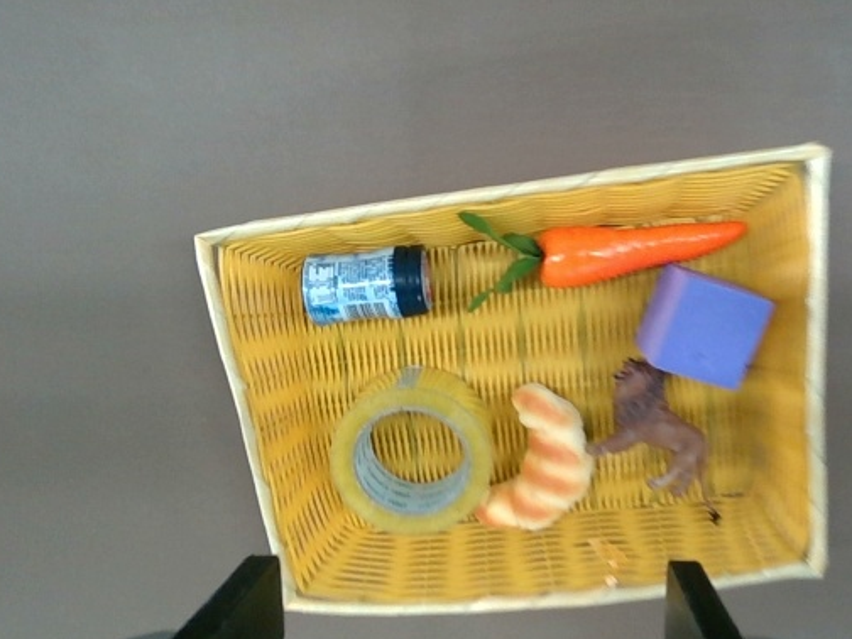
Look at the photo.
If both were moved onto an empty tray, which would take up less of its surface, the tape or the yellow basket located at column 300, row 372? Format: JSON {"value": "the tape"}
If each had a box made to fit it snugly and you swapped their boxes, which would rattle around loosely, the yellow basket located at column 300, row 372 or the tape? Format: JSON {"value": "the tape"}
